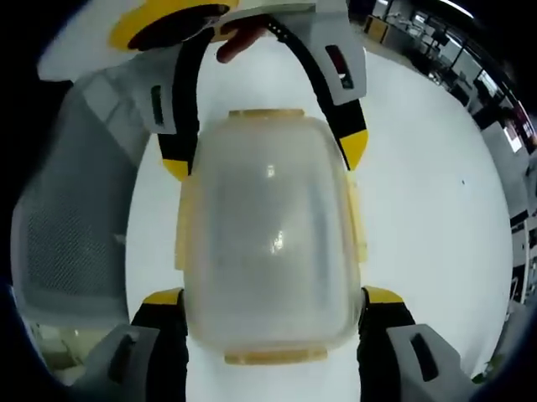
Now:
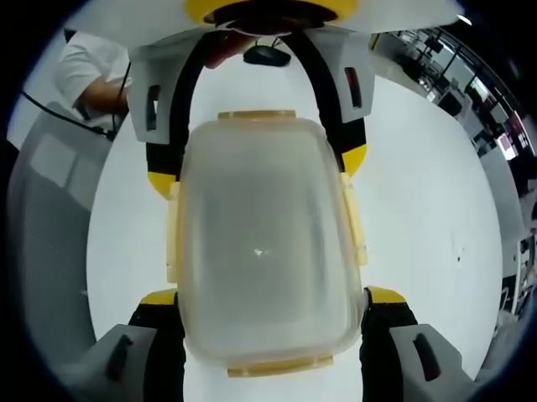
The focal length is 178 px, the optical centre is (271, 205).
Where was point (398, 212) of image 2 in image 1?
[404, 129]
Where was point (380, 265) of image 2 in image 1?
[398, 154]
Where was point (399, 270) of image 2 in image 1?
[414, 164]
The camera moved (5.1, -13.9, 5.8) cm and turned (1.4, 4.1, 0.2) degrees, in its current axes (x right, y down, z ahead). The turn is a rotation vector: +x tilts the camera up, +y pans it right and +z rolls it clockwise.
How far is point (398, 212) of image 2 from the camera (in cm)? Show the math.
In image 1: (404, 129)
Lens distortion: too large to triangulate
Estimated depth ≈ 18.9 cm
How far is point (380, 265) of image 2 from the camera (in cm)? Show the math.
In image 1: (398, 154)
Lens distortion: too large to triangulate
Estimated depth ≈ 16.5 cm
